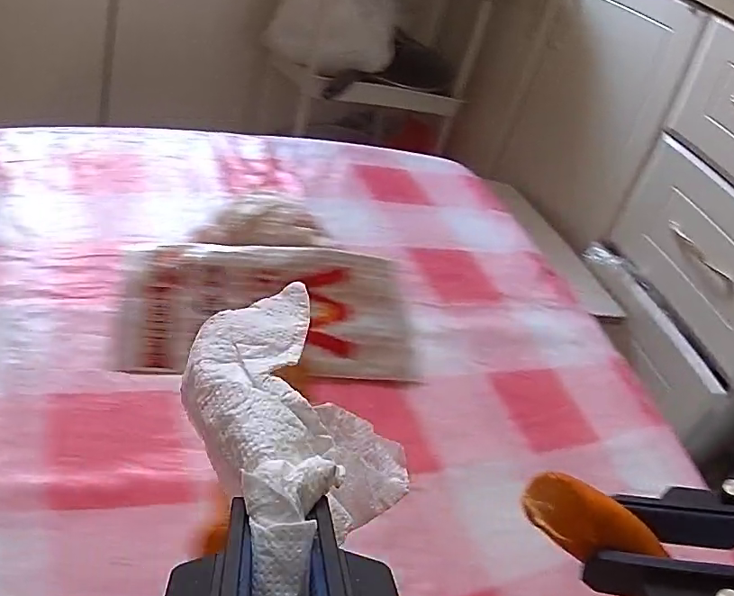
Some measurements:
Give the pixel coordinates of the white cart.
x=403, y=98
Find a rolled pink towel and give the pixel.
I don't see the rolled pink towel anywhere in the frame.
